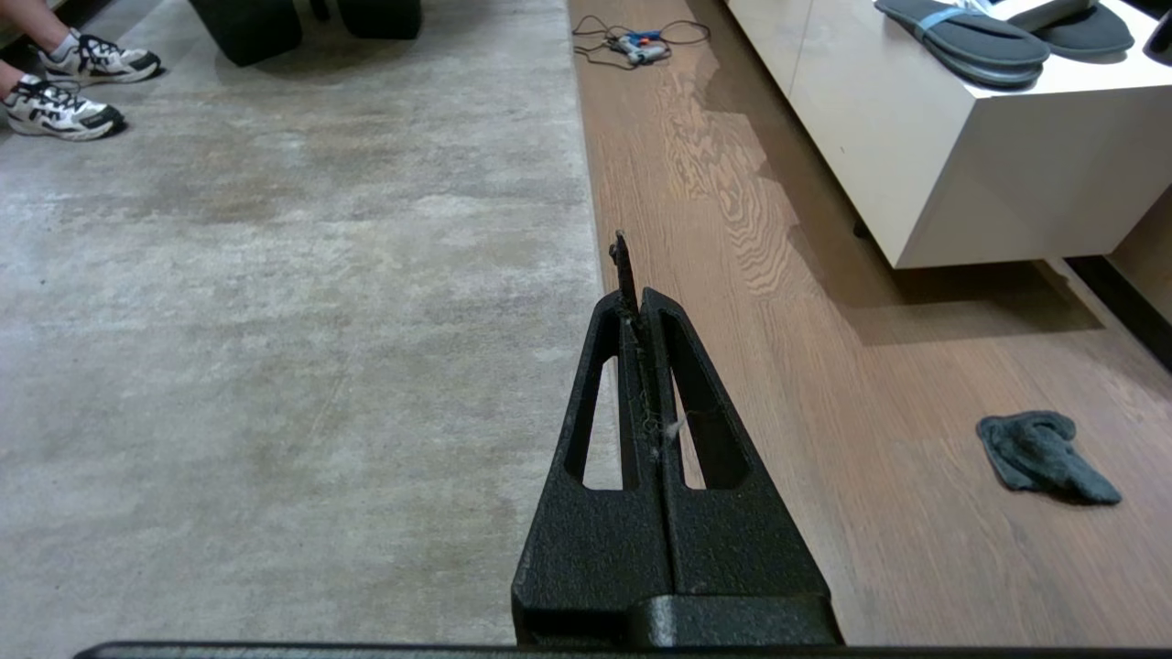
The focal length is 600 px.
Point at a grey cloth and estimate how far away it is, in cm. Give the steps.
Location: (1027, 437)
Edge pixels: (1044, 491), (1058, 414)
Span in pixels = sqrt((1058 - 1044)^2 + (491 - 414)^2) = 78 px
Physical span ≈ 11.2 cm
Distance = focal length * physical span / span in pixels = 600 * 11.2 / 78 = 86.2 cm
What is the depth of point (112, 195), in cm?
129.7
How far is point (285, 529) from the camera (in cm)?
79.3
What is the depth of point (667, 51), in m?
1.739
